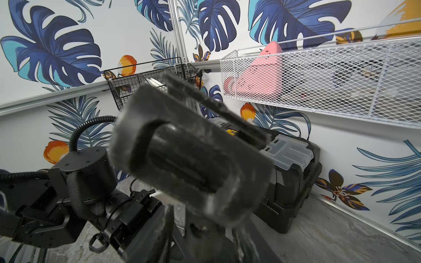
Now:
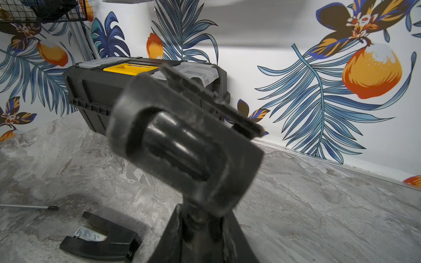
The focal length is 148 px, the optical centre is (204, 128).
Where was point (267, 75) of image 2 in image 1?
[370, 158]
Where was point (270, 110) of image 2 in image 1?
[372, 189]
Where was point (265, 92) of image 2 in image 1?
[367, 172]
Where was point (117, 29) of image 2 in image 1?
[218, 95]
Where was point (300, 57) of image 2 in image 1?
[416, 153]
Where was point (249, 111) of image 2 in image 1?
[344, 183]
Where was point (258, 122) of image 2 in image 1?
[354, 195]
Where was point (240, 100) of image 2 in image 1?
[332, 170]
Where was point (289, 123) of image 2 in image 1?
[401, 208]
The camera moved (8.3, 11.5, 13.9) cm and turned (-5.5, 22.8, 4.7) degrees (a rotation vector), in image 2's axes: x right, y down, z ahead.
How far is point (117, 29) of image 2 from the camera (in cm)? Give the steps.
Same point in image 1: (218, 95)
Lens distortion: small, but non-square pixels can throw off triangulation
Depth ≈ 51.4 cm
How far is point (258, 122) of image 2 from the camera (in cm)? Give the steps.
Same point in image 1: (354, 195)
Lens distortion: small, but non-square pixels can throw off triangulation
Depth ≈ 41.6 cm
